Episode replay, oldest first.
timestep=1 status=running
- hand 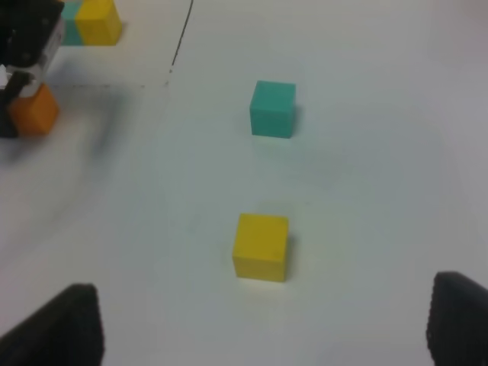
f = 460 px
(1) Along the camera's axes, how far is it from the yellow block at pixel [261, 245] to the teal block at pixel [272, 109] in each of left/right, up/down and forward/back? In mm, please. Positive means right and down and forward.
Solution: [14, -109, 85]
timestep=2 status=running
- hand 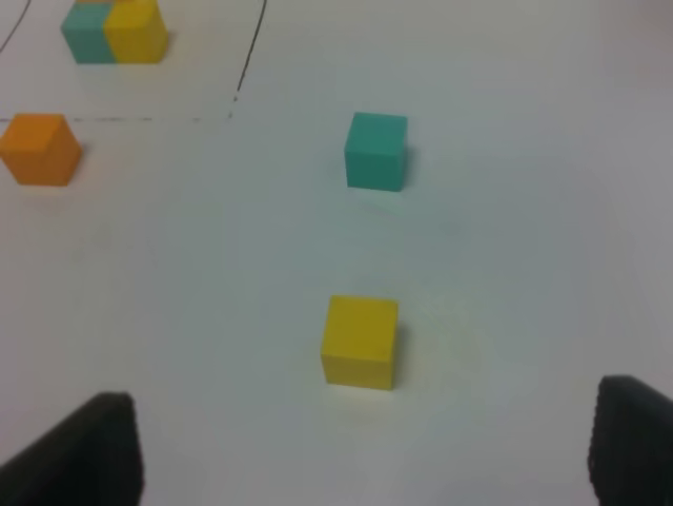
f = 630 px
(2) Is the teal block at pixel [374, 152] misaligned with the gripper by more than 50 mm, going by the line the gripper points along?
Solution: No.
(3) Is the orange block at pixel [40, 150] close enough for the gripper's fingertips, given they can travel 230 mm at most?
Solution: No.
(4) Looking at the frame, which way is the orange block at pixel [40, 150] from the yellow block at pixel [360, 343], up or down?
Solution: up
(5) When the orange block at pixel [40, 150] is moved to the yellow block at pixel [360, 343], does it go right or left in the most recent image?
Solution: right
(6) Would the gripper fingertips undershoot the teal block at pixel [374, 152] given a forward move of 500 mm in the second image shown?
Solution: No.
